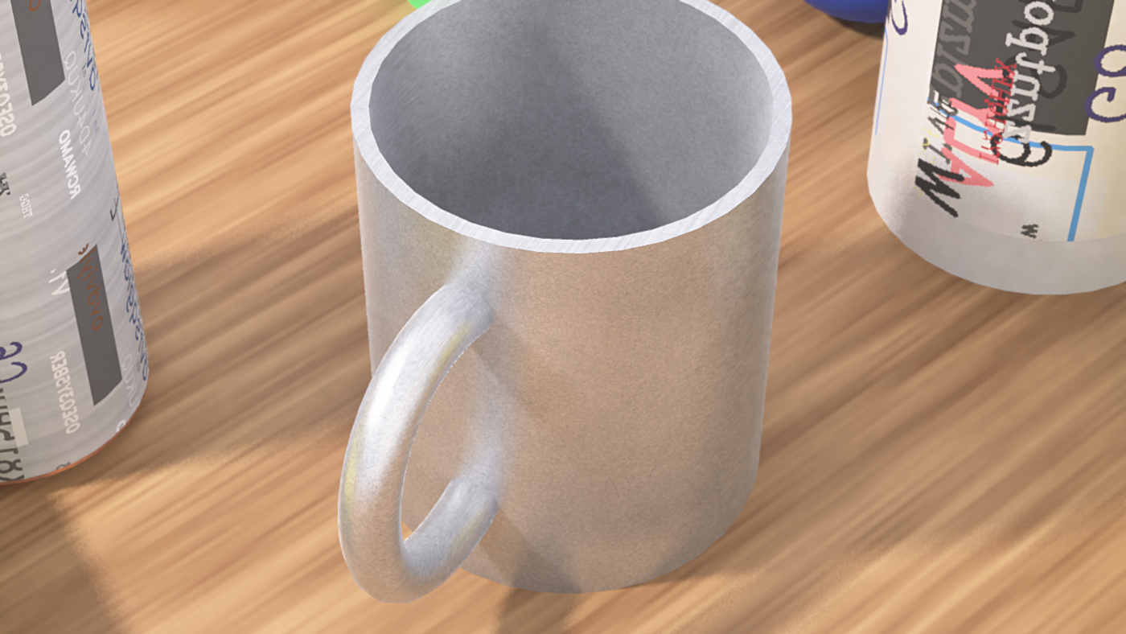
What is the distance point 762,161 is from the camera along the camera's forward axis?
0.37 metres

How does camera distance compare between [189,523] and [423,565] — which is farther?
[189,523]

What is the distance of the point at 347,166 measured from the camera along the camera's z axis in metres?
0.50

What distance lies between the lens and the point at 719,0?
541mm

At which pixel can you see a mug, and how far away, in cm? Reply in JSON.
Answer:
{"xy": [555, 339], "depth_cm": 37.0}

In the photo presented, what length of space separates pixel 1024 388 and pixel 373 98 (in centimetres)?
14.8

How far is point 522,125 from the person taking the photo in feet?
1.41

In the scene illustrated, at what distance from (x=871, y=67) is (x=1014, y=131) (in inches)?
3.31

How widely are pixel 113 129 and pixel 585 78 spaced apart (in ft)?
0.44

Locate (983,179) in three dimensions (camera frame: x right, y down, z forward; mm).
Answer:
(83, -27, 455)

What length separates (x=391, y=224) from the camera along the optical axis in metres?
0.37

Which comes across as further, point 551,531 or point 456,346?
point 551,531

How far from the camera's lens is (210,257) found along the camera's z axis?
0.48 metres

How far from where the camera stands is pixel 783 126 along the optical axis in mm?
378

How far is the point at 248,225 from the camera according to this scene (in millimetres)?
485

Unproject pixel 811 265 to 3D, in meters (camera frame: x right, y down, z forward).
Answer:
(0.052, -0.011, 0.477)

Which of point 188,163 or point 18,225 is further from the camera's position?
point 188,163

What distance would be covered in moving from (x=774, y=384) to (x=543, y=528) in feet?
0.23
